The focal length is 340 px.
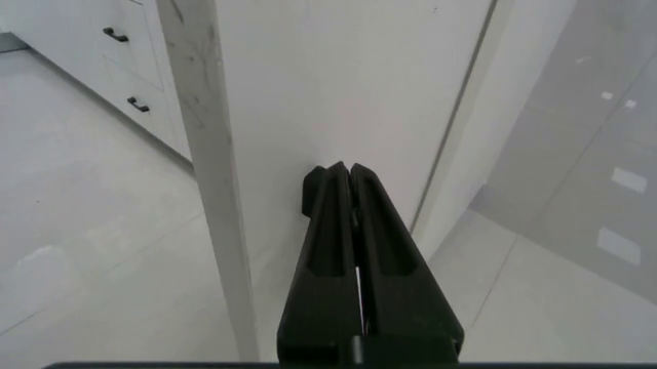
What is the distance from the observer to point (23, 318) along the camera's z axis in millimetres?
761

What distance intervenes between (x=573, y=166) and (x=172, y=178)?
3.911 feet

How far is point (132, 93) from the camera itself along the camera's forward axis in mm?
1150

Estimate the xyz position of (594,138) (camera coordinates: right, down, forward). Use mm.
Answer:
(659, -110, 790)

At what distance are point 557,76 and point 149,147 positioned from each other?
130.2 centimetres

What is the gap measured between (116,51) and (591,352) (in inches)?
61.30

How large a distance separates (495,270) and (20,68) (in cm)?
228.5

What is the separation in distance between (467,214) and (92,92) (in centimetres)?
167.2

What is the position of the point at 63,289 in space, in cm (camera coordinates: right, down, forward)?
(-64.6, 26.2, 81.5)

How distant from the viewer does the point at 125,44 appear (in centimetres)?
98.0

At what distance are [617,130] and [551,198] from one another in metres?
0.237

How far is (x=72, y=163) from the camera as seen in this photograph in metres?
1.156

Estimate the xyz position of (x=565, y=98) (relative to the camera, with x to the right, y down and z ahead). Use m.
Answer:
(0.584, -0.207, 0.789)

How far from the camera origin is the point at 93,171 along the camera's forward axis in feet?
3.708

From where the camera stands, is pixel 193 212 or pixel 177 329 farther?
pixel 193 212

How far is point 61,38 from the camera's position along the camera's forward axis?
4.300ft

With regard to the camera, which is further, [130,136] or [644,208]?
[130,136]

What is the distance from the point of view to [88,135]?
1275 millimetres

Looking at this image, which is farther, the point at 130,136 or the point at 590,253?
the point at 130,136

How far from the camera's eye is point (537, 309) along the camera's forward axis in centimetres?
84.1

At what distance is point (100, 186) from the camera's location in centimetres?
108.3
